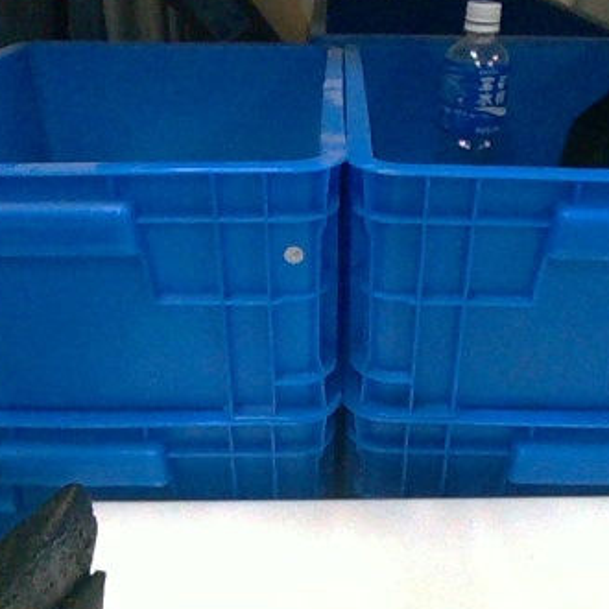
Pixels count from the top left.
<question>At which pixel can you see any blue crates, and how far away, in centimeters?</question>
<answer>column 347, row 270, 44.5 centimeters</answer>
